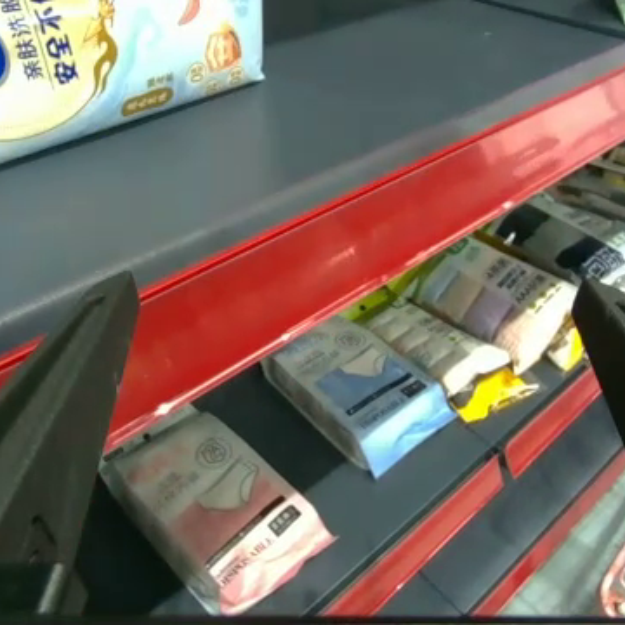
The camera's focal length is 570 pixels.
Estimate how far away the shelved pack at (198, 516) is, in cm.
50.3
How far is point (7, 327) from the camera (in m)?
0.16
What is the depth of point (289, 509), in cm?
51.8
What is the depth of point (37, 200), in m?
0.21
